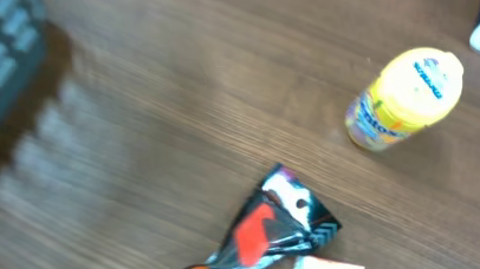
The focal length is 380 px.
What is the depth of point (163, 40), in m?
0.377
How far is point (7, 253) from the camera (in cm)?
32.4
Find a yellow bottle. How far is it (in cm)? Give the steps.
Pixel: (410, 97)
Edges: (347, 127), (460, 65)
Span in pixels = √((460 − 347)² + (127 − 65)²) = 129 px
True span ≈ 10.2 cm
Depth = focal length × true span / span in pixels = 380 × 10.2 / 129 = 30.0 cm
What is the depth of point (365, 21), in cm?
40.2
